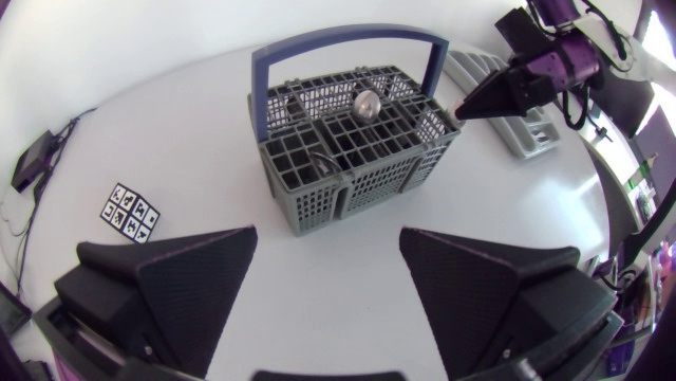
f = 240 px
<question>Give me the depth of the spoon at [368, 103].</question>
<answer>Looks like 23.1 centimeters.</answer>
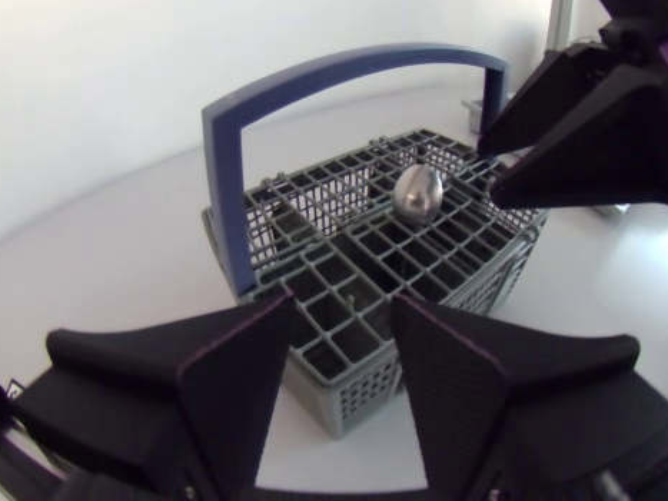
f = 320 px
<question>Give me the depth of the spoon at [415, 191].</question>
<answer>Looks like 18.1 centimeters.</answer>
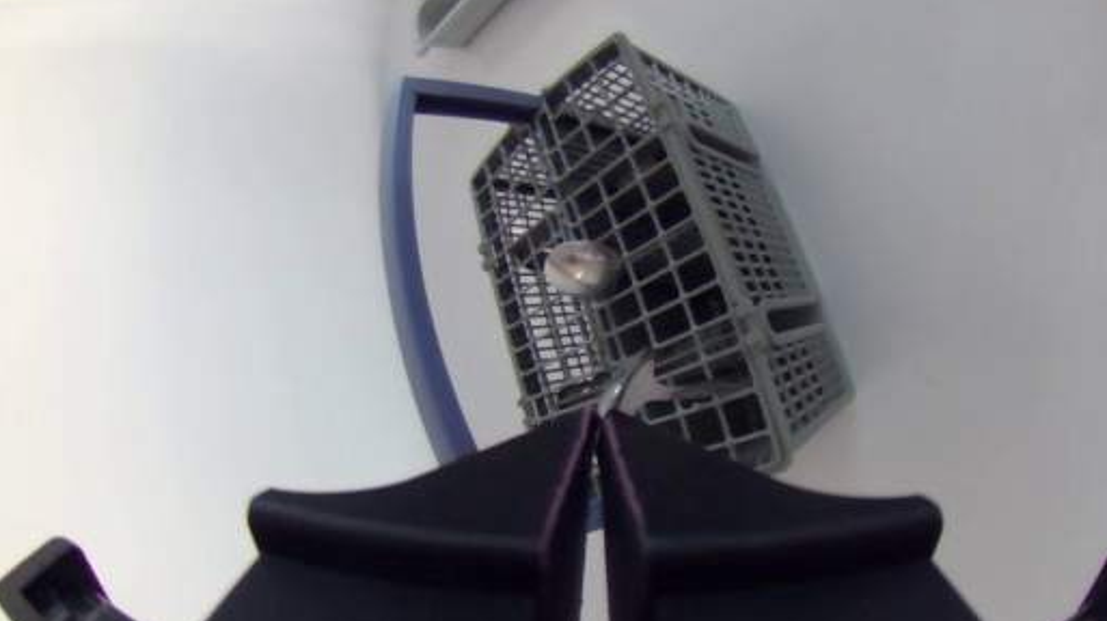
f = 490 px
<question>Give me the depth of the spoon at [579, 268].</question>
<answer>Looks like 21.3 centimeters.</answer>
